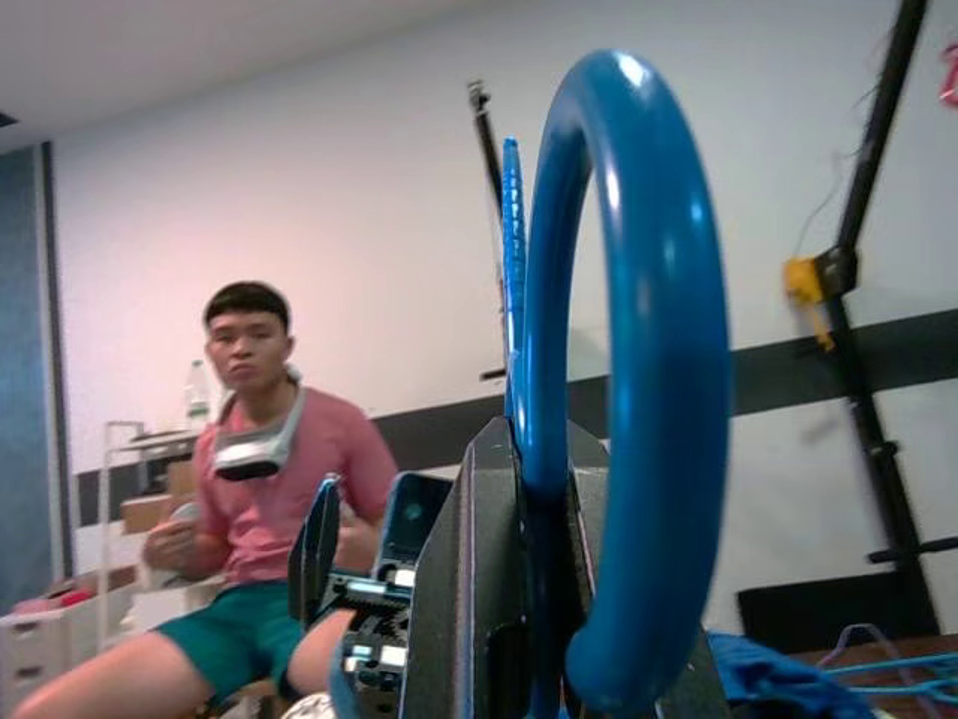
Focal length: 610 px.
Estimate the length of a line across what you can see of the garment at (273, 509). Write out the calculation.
Real size ≈ 54.2 cm
Opposite edges: (194, 666), (331, 396)
Apparent size = sqrt((331 - 194)^2 + (666 - 396)^2) = 303 px
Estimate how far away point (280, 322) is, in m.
1.229
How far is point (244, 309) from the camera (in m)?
1.187
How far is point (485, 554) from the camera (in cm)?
6.5
